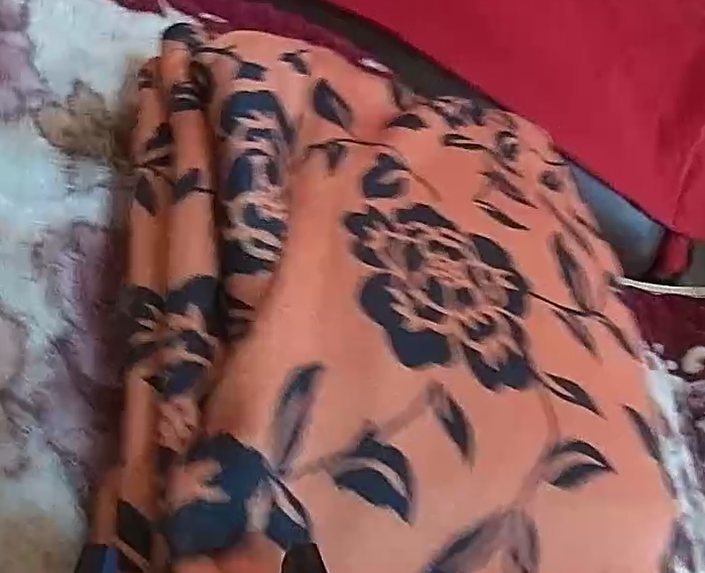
The orange cloth near x=420, y=355 is how far from the camera? Use cm. Number only. Answer: 16.1
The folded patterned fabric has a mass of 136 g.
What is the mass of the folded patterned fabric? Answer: 136 g
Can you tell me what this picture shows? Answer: A folded orange cloth with a dark floral print lies on a pale, purple-patterned fabric surface, with a plain red fabric beside it.
Can you tell if the point at x=694, y=488 is more than 30 centimeters away from the camera? (yes/no) Answer: Yes.
Need depth of the point at x=303, y=69 from the camera. Use cm. Number only. Answer: 22.3
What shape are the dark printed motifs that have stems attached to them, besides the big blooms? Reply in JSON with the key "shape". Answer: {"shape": "leaf-shaped"}
